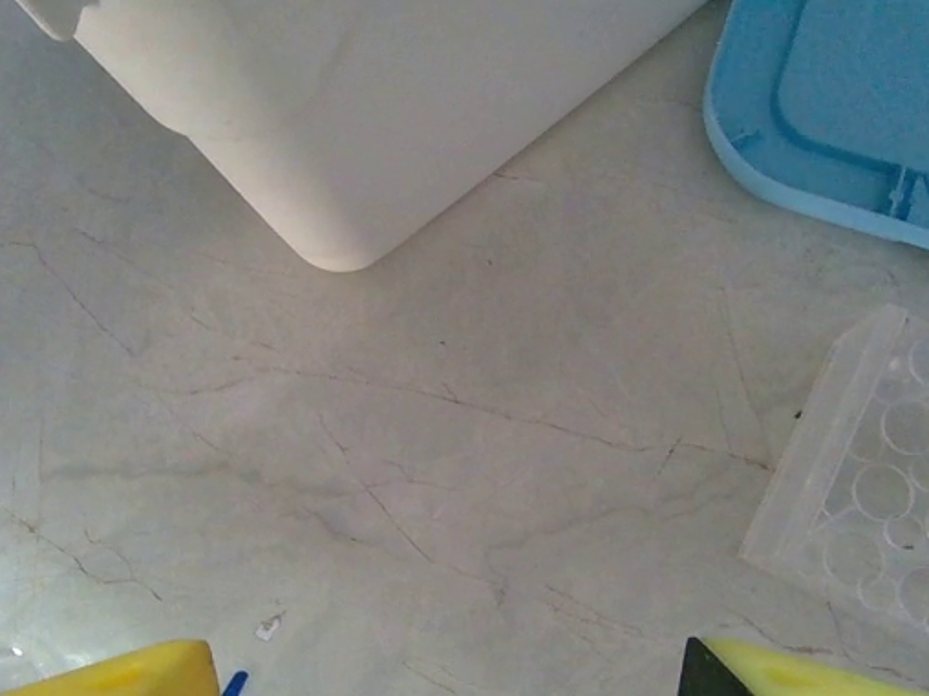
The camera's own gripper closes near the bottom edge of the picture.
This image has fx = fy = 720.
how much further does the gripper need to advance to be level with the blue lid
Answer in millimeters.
187 millimeters
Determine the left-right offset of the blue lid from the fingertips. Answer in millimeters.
Right by 139 millimeters
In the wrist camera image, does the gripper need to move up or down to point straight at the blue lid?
Up
